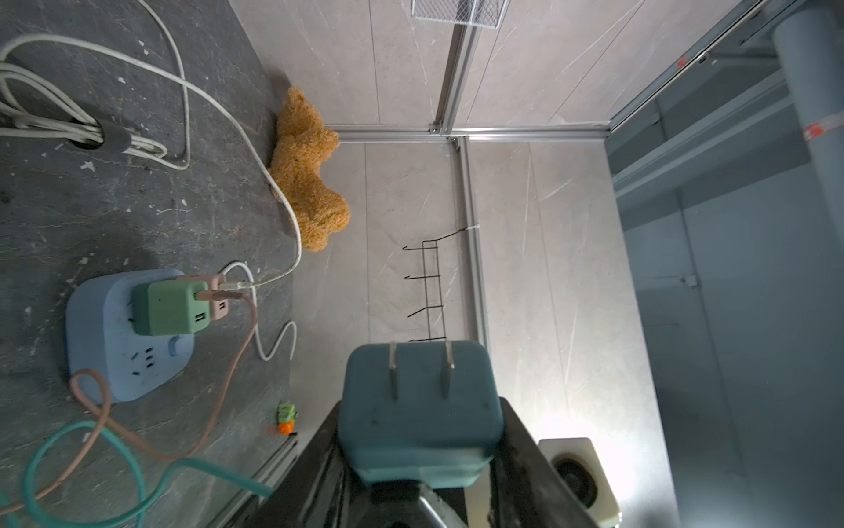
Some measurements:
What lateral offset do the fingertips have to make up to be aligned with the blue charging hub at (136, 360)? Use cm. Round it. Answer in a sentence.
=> Relative to the jaws, the side-to-side position of the blue charging hub at (136, 360) is 23 centimetres left.
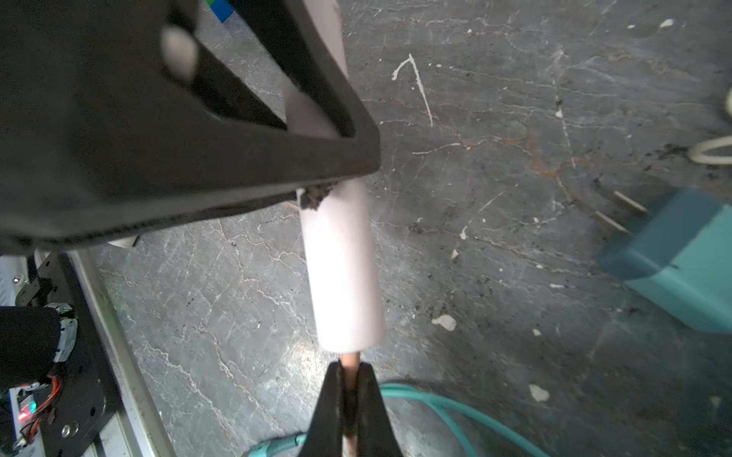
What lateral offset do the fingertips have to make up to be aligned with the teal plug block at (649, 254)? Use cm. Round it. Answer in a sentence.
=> Relative to the jaws, the side-to-side position of the teal plug block at (649, 254) is 13 centimetres right.
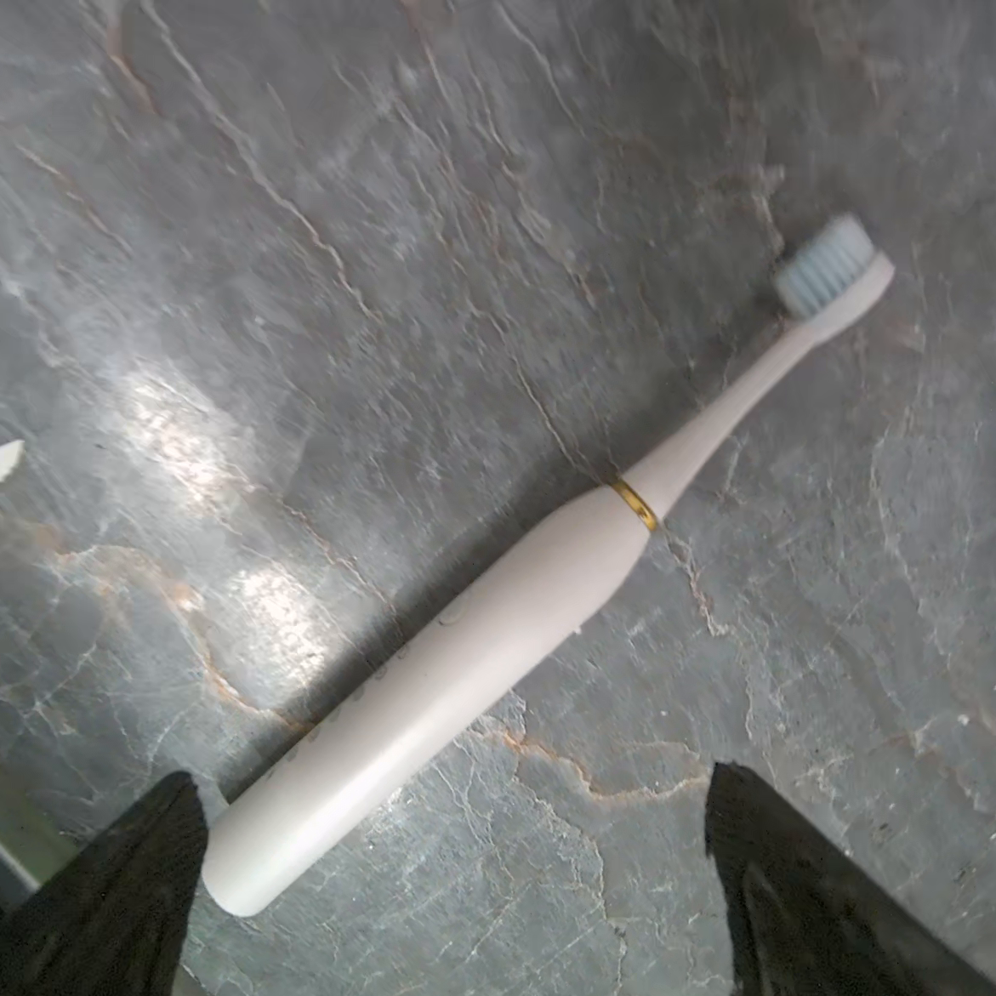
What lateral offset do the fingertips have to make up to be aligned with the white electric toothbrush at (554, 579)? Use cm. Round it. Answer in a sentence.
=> Relative to the jaws, the side-to-side position of the white electric toothbrush at (554, 579) is 2 centimetres right.
